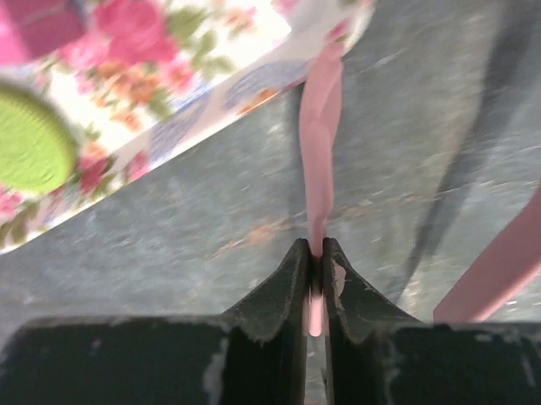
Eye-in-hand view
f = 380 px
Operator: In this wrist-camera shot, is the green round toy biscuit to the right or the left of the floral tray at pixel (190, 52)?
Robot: left
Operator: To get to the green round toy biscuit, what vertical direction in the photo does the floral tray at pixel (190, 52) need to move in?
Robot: down
